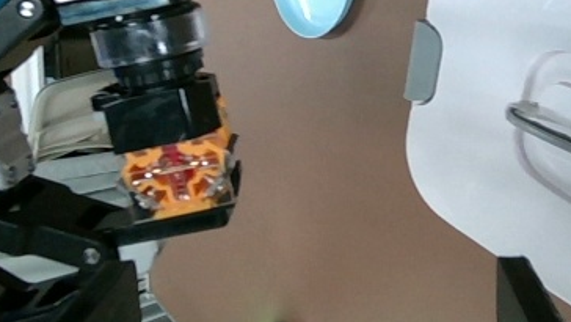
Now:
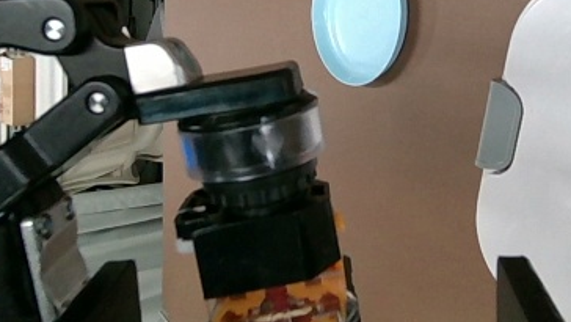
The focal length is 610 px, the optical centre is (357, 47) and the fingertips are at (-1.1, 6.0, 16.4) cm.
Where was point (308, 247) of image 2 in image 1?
[192, 115]
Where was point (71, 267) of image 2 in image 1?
[16, 143]
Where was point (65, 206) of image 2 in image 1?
[10, 98]
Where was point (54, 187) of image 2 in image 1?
out of view
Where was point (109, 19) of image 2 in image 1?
out of view
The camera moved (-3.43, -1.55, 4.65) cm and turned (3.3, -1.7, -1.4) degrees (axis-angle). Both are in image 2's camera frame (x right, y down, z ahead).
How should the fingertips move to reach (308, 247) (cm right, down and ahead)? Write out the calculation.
Same point in image 1: (192, 115)
Lens distortion: small
Corrected for the turn = (192, 115) rotated by (-3.3, 1.7, 1.4) degrees = (208, 146)
Shift in y = 146 - 247 = -101 px
Pixels from centre = 146 - 47 = 99 px
Depth = (focal length * move down - pixels from centre * move ahead) / shift = (610 * (-1.55) - 99 * 4.65) / (-101) = (-945.5 - 460.35) / (-101) = -1405.85 / (-101) = 13.9 cm
Right of the camera = (x - centre x) * depth / focal length = (308 - 357) * 13.9 / 610 = -1.1 cm
Down from the camera = (y - centre y) * depth / focal length = (247 - 47) * 13.9 / 610 = 4.6 cm
Offset = (right, down, depth) - fingertips = (-1.1, 4.6, 13.9) - (-1.1, 6.0, 16.4) = (0.0, -1.4, -2.5) cm
Between the fingers? maybe
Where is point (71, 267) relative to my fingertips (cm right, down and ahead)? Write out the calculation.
Same point in image 1: (16, 143)
Lens distortion: small
Corrected for the turn = (16, 143) rotated by (-3.3, 1.7, 1.4) degrees = (33, 169)
Shift in y = 169 - 267 = -98 px
Pixels from centre = 169 - 47 = 122 px
Depth = (focal length * move down - pixels from centre * move ahead) / shift = (610 * (-1.55) - 122 * 4.65) / (-98) = (-945.5 - 567.3) / (-98) = -1512.8 / (-98) = 15.4 cm
Right of the camera = (x - centre x) * depth / focal length = (71 - 357) * 15.4 / 610 = -7.2 cm
Down from the camera = (y - centre y) * depth / focal length = (267 - 47) * 15.4 / 610 = 5.6 cm
Offset = (right, down, depth) - fingertips = (-7.2, 5.6, 15.4) - (-1.1, 6.0, 16.4) = (-6.1, -0.4, -1.0) cm
Between the fingers? no
